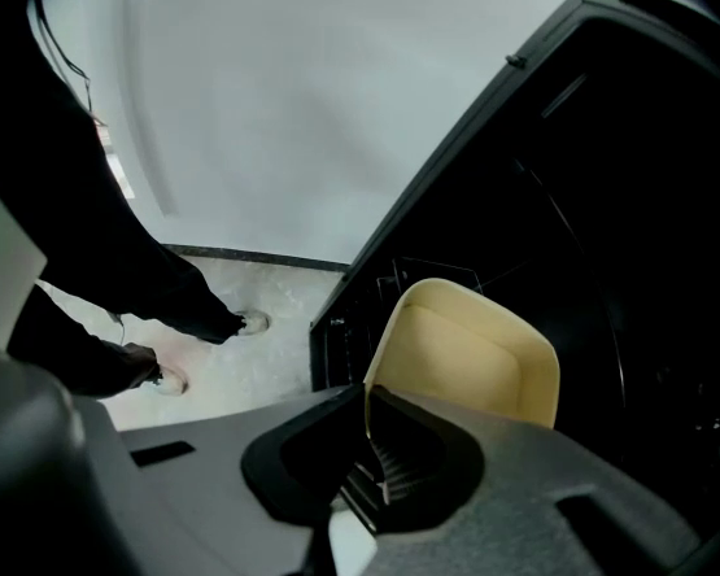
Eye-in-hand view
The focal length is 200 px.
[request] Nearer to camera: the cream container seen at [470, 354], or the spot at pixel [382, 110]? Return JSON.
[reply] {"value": "cream container seen at [470, 354]"}
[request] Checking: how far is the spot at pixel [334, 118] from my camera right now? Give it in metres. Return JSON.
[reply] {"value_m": 0.381}
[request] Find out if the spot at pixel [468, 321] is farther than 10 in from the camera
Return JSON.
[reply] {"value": false}
